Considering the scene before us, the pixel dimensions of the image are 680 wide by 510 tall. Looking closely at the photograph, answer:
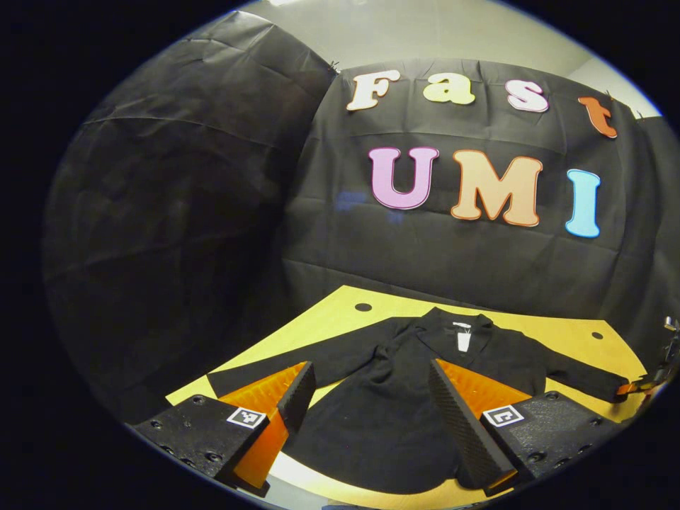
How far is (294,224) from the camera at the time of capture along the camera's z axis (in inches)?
43.36

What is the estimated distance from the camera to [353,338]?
1.584ft

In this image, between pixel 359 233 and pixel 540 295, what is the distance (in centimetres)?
81.6

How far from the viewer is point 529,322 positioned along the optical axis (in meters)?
0.50

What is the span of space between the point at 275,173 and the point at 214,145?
371mm

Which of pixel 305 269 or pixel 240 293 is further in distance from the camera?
pixel 305 269

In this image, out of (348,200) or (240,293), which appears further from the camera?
(348,200)

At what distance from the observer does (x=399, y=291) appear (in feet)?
2.97

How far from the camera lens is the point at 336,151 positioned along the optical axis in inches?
39.71

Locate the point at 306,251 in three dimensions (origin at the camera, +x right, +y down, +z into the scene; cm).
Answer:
(-16.8, -2.2, 110.7)

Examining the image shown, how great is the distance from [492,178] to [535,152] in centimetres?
23.7

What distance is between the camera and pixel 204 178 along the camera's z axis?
564 millimetres

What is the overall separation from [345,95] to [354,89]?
64 millimetres

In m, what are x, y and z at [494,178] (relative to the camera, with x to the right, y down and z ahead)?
(0.543, -0.323, 0.621)

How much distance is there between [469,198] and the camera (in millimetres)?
692

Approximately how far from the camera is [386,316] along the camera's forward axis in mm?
606

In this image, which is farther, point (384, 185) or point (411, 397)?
point (384, 185)
